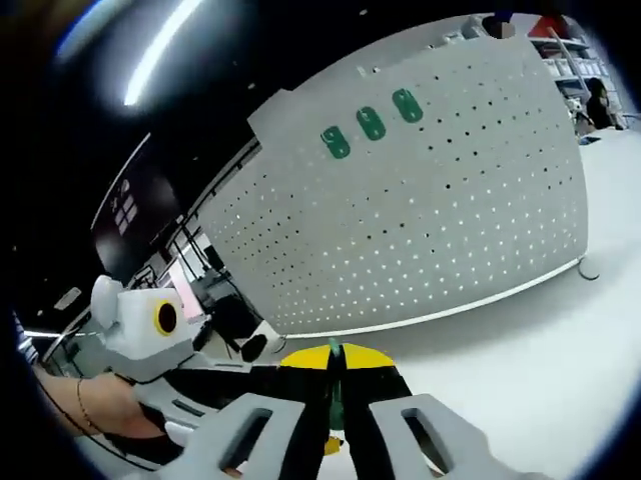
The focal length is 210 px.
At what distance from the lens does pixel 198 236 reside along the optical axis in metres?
4.673

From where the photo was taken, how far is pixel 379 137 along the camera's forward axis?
0.759 ft

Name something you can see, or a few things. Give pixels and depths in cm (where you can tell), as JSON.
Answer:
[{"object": "pegboard mounting plate", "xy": [431, 220], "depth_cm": 25.6}, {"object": "green hook assembly", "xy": [335, 385]}]

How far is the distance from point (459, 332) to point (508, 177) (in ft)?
0.763

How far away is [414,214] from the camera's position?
0.261 m

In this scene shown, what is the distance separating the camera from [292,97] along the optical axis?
7.858ft

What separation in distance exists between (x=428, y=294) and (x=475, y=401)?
0.609 feet

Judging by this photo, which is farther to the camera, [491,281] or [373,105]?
[491,281]

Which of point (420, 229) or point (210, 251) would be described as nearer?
point (420, 229)

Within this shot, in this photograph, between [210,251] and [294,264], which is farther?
[210,251]

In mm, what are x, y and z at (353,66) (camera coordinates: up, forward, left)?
(2321, 1997, -258)

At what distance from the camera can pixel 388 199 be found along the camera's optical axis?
26.4 cm

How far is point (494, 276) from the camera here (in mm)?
251

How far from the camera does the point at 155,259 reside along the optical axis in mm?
3391

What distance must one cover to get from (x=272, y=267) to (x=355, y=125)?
0.290m

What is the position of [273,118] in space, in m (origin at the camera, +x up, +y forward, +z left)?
(1.846, 2.583, 0.854)

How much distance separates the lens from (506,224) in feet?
0.705

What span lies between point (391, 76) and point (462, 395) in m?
0.395
